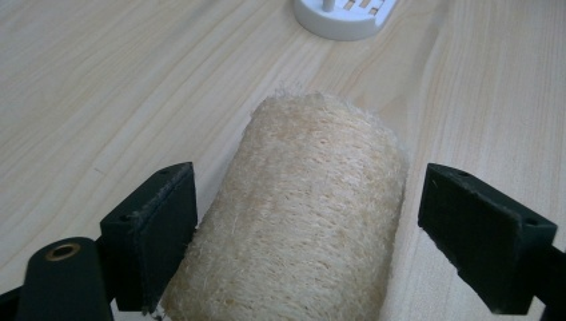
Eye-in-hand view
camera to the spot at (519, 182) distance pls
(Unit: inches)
Estimated at 5.8 in.
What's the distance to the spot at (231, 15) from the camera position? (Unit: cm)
The depth is 20.7 cm.
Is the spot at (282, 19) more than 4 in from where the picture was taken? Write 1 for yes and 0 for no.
1
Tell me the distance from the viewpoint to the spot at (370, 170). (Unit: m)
I'd estimate 0.088 m.
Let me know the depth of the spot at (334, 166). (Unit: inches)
I'd say 3.3 in.
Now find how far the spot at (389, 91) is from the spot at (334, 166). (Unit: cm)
The distance is about 11.3 cm.
